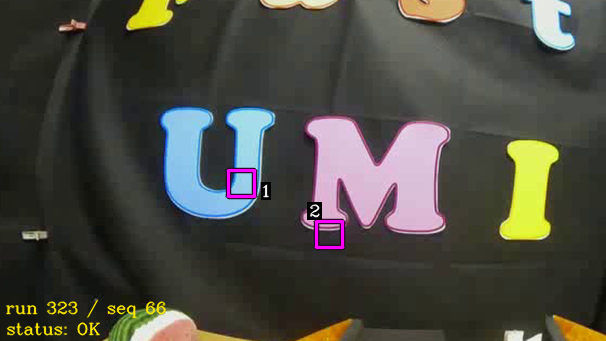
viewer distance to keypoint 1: 0.959 meters
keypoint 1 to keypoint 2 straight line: 0.283 meters
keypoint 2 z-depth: 0.911 meters
